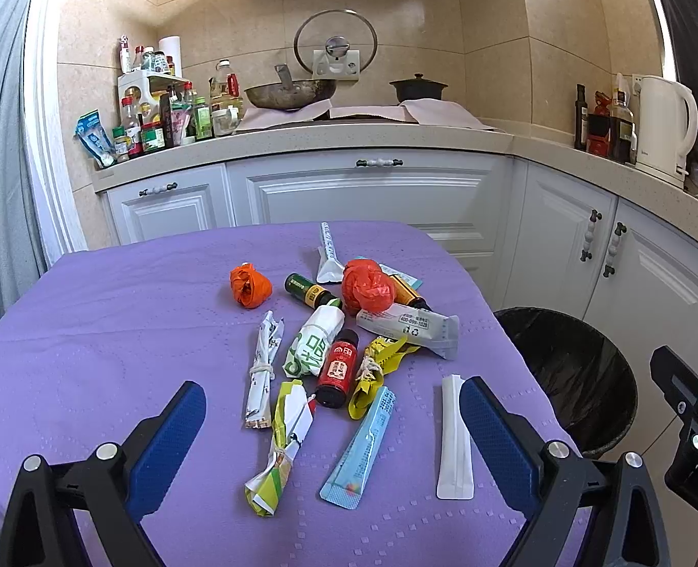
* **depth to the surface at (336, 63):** 0.987 m
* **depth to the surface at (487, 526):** 0.126 m
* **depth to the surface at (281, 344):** 0.274 m
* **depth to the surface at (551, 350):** 0.420 m
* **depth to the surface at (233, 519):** 0.134 m
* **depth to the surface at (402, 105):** 0.787 m
